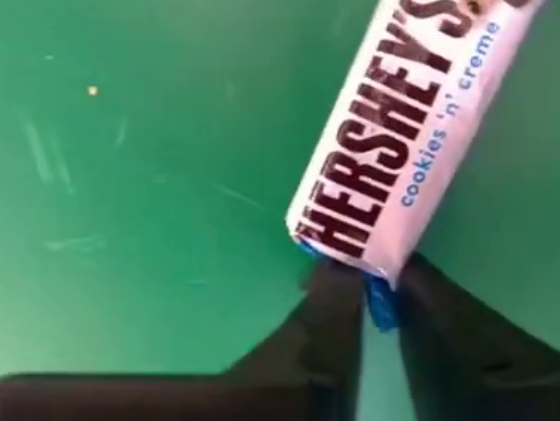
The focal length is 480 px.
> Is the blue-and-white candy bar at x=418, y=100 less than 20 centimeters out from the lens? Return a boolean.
true
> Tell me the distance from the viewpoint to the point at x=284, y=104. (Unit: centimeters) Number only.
9.1
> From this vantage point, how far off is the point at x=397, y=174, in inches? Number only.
3.3
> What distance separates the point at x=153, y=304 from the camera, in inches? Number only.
4.2
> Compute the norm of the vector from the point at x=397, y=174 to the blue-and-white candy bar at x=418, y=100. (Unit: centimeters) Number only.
1.3
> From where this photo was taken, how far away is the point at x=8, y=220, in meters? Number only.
0.103
